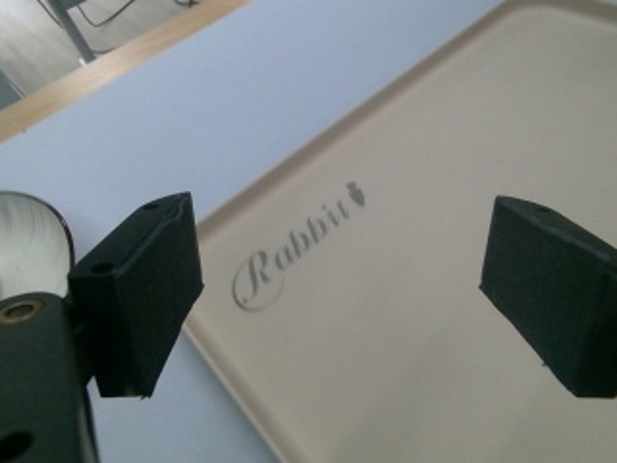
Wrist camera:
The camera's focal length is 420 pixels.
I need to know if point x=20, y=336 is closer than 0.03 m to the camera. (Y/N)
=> N
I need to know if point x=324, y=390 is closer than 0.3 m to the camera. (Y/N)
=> Y
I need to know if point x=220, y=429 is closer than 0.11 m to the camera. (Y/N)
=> N
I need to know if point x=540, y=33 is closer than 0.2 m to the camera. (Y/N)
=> N
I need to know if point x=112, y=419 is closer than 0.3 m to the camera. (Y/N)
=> Y
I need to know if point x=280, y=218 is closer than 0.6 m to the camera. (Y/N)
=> Y
